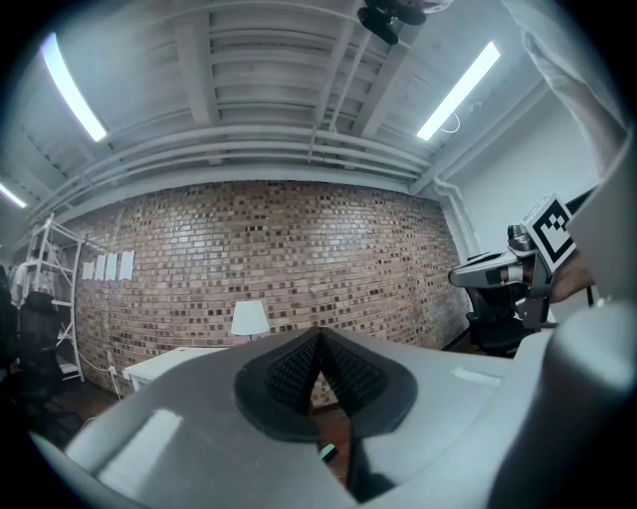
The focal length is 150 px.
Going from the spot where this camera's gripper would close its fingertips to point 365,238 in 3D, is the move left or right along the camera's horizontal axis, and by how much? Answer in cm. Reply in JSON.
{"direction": "right", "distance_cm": 52.1}

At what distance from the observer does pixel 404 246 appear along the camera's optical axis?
173.0cm

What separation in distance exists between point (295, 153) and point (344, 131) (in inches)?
29.91

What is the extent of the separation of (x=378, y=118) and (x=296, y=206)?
1.333m

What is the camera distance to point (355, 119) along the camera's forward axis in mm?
1447

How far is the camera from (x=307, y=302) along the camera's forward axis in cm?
124.6

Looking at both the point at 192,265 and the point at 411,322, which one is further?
the point at 411,322

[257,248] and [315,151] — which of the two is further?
[315,151]

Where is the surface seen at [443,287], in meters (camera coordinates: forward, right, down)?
(1.724, 1.765, 0.479)

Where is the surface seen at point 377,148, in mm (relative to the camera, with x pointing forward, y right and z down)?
(1462, 694, -1220)

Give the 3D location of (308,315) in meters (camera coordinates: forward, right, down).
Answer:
(1.216, -0.081, 0.525)

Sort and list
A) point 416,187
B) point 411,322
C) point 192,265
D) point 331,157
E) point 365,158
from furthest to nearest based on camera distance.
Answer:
point 416,187 > point 331,157 > point 365,158 > point 411,322 > point 192,265

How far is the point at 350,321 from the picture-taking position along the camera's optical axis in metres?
1.287

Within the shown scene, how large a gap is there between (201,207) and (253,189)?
22.20 inches

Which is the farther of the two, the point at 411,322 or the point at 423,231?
the point at 423,231

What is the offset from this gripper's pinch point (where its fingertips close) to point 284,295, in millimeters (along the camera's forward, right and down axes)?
(1107, -288, 299)

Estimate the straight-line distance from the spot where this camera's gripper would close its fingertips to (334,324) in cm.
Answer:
128.0

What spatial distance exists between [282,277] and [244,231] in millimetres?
558

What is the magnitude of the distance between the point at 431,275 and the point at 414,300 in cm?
50.4

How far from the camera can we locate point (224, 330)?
101.4 centimetres

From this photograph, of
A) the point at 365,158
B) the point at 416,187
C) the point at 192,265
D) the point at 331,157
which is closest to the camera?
the point at 192,265

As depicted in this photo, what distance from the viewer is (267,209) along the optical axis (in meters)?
1.420

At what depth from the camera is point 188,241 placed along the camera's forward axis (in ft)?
3.714

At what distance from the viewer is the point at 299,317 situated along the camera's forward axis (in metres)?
1.193

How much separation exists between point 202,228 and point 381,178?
239.0 centimetres

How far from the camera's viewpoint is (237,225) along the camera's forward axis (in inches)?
51.03

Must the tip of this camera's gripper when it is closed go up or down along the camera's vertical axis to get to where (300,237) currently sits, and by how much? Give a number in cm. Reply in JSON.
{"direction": "up", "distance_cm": 21.3}
